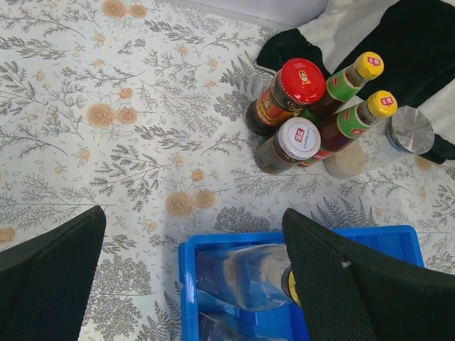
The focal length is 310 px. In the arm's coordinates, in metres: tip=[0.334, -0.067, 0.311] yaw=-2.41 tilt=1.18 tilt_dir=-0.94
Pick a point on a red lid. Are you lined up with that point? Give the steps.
Red lid: at (302, 81)
Going straight down, the gripper lands at: (144, 247)
Gap right in the picture ≈ 0.183 m
Gap up in the picture ≈ 0.209 m
Picture right, in the arm's axes = (cos(yaw), sin(yaw)) = (cos(-2.41), sin(-2.41)) = (-0.744, -0.668)
Picture up, in the arm's axes = (-sin(yaw), cos(yaw)) = (0.668, -0.744)
Move = gap right × picture right + gap up × picture up = 0.183 × (-0.744, -0.668) + 0.209 × (0.668, -0.744) = (0.003, -0.278) m
Goal = tip + move = (0.334, -0.067) + (0.003, -0.278) = (0.337, -0.345) m
Distance to move = √(0.003² + (-0.278)²) = 0.278 m
Lined up (within 0.02 m)? 0.278 ≥ 0.02, so no
